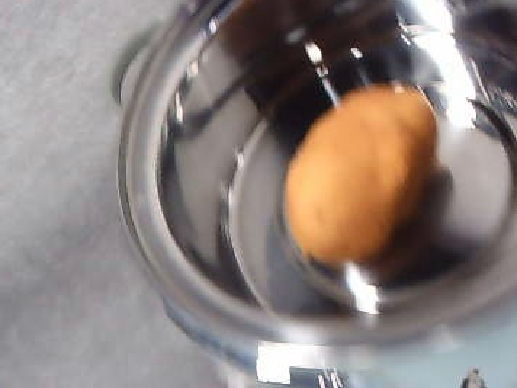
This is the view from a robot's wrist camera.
To drag the orange-brown potato toward the centre of the photo, which way should it be pulled, right or left?
Left
Splitting the image down the middle and listing items per half, on which half's list, right or left, does the orange-brown potato not appear?
Left
